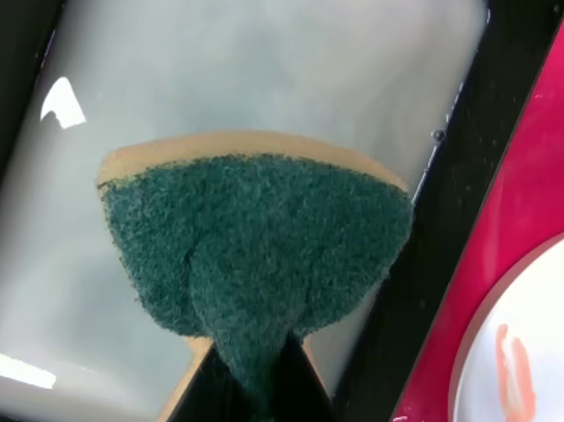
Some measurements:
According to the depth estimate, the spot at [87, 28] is 180 millimeters from the camera.
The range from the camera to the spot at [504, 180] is 217 millimeters.
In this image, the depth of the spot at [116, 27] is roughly 182 millimeters.
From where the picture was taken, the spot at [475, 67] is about 203 millimeters away.
